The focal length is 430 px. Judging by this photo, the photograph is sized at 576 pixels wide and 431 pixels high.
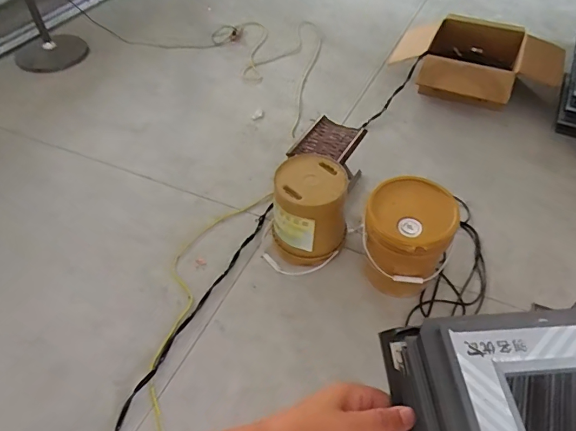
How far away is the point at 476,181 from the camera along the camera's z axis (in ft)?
6.980

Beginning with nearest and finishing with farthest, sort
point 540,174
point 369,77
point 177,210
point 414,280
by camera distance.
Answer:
point 414,280, point 177,210, point 540,174, point 369,77

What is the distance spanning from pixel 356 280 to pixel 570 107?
1.462 meters

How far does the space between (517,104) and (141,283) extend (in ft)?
6.972

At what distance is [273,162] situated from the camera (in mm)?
2174

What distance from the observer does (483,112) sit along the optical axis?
236.5cm

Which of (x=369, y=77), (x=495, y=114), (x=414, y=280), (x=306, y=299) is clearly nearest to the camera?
(x=414, y=280)

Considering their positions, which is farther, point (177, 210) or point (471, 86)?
point (471, 86)

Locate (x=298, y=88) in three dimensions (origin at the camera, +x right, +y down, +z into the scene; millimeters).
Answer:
(61, -747, 2559)

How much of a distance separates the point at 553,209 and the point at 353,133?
1004mm

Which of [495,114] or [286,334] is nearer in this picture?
[286,334]

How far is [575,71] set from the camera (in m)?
2.230

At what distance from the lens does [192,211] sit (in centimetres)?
187.9

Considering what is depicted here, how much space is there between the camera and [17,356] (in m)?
1.681

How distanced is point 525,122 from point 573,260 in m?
0.798

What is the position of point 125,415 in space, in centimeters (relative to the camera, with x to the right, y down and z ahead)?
(-51.0, 63.0, 136.2)

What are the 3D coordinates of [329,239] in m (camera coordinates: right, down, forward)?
(0.158, 0.091, 1.623)

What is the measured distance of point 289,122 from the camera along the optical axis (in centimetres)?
229.4

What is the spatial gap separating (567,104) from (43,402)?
2.684 metres

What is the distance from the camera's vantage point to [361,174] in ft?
6.773

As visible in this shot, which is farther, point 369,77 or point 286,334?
point 369,77

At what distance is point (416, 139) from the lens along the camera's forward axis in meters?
2.255

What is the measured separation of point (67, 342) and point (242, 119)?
3.981ft
